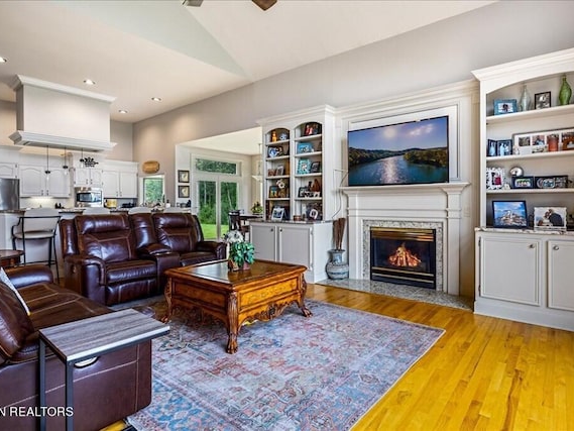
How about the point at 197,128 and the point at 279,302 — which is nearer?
the point at 279,302

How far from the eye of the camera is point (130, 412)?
1824mm

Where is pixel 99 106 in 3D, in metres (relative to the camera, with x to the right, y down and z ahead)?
(-3.95, -2.30, 7.31)

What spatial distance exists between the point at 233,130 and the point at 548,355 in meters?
6.07

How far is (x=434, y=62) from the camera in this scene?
4.38 metres

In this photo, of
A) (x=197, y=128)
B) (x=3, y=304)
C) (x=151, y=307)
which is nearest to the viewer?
(x=3, y=304)

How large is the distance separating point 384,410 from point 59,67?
6906 millimetres

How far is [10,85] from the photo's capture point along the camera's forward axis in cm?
666

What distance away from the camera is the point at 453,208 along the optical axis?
416 centimetres

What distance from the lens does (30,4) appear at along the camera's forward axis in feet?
13.7

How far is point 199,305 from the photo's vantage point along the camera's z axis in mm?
2951

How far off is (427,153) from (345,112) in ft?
4.73

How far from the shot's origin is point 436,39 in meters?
4.35

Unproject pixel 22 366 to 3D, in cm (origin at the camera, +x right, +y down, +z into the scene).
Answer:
(-115, 66, 153)

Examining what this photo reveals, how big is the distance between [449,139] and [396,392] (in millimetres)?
3227

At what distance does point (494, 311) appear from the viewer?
3.36 metres

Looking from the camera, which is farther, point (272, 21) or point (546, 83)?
point (272, 21)

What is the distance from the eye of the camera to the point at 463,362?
2400 mm

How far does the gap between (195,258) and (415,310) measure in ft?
8.97

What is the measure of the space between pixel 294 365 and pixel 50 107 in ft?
22.8

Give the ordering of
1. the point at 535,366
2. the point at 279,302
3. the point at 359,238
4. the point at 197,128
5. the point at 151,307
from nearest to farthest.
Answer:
1. the point at 535,366
2. the point at 279,302
3. the point at 151,307
4. the point at 359,238
5. the point at 197,128

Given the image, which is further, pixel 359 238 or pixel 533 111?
pixel 359 238

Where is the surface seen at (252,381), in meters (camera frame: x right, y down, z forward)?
(-0.22, 1.07, 2.20)
